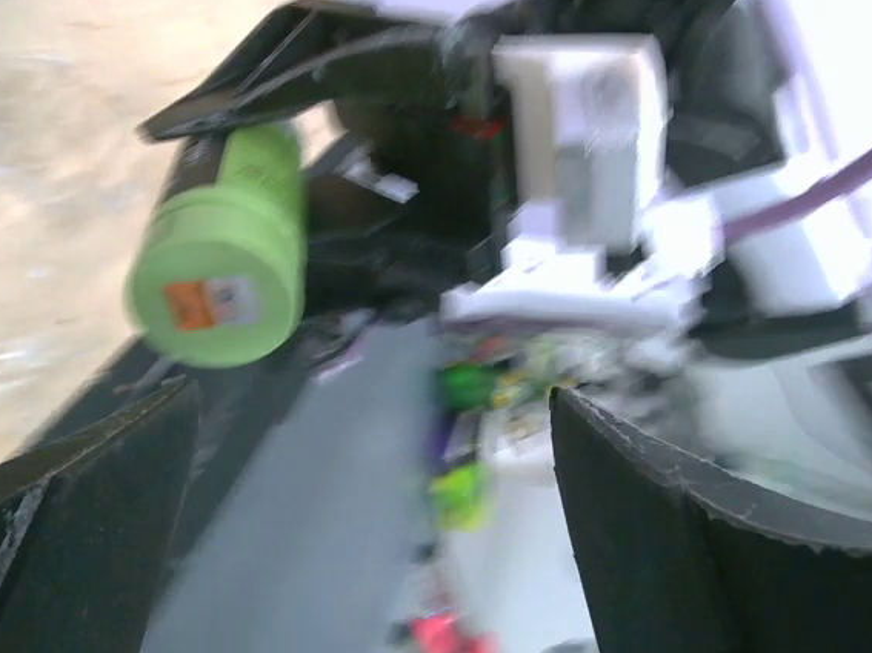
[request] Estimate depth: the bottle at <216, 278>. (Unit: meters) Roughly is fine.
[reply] 0.17 m
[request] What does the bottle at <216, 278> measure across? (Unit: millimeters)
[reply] 49 mm
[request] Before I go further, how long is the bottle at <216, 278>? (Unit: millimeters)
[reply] 80 mm
